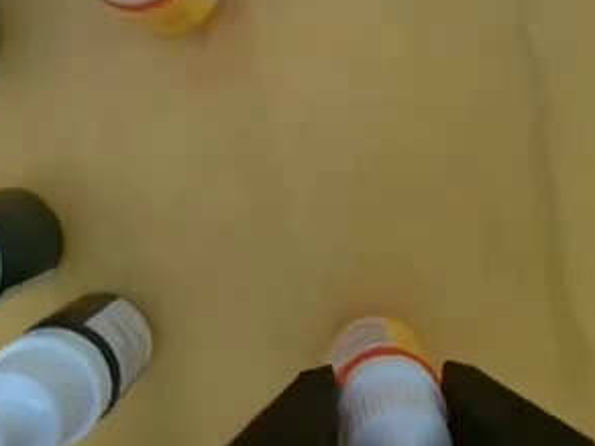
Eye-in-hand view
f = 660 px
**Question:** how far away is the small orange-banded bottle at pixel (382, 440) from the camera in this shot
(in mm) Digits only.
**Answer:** 82

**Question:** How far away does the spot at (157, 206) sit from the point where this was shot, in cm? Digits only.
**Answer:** 12.3

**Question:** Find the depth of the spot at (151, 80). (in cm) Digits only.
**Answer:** 12.0

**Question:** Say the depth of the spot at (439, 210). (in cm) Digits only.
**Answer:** 12.0

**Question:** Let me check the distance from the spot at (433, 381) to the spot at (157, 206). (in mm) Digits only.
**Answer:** 60

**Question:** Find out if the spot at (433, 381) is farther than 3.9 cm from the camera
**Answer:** yes

